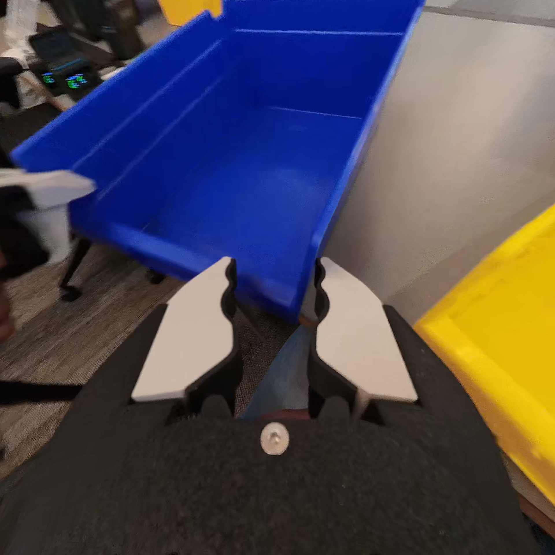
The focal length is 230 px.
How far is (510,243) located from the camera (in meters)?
0.099

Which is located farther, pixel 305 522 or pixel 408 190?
pixel 408 190

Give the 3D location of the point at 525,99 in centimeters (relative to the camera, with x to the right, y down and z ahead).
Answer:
(29.4, -21.1, 27.6)

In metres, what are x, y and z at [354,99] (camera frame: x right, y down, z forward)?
(0.091, -0.211, 0.277)

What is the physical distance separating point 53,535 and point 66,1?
1023mm

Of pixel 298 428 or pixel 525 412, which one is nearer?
pixel 298 428

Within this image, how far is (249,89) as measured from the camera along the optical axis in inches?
12.57

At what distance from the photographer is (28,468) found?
0.744 metres

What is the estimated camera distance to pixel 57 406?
84.1cm

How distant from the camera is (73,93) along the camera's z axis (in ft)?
1.514

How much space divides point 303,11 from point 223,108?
0.409 feet

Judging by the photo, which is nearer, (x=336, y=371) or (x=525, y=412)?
(x=336, y=371)

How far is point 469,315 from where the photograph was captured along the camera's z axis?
0.170 m

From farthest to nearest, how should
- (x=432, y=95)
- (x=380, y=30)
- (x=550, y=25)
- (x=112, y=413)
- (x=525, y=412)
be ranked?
(x=550, y=25)
(x=432, y=95)
(x=380, y=30)
(x=525, y=412)
(x=112, y=413)

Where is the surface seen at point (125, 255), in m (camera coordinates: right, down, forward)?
(-0.744, -0.108, 1.141)

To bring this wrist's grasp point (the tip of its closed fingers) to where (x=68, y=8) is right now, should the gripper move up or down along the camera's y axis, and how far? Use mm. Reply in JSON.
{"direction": "up", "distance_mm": 685}

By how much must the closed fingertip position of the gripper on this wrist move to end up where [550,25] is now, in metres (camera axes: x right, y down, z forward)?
(0.407, -0.365, 0.203)

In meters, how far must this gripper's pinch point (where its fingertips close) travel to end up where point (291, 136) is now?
0.220

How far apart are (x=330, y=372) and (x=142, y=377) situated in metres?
0.053

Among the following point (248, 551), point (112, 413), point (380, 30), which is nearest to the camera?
point (248, 551)

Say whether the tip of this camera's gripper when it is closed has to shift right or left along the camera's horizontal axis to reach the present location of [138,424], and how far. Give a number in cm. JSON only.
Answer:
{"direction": "left", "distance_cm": 3.2}

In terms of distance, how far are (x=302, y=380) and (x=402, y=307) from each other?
0.138 meters

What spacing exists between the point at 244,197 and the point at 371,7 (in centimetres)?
20.8

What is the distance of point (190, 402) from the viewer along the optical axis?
63 mm

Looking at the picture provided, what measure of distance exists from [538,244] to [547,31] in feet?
1.508

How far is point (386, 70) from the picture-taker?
0.797ft

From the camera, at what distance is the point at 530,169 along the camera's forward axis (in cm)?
22.7
